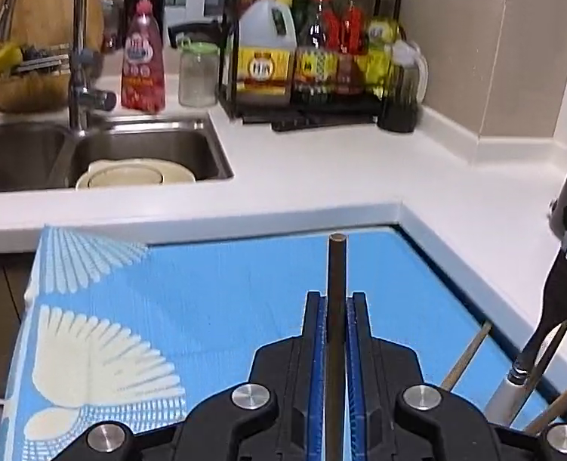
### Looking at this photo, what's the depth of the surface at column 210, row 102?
41.4 inches

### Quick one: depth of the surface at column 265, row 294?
21.3 inches

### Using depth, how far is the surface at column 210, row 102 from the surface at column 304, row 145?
12.3 inches

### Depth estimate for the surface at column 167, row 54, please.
41.2 inches

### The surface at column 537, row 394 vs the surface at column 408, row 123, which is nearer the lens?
The surface at column 537, row 394

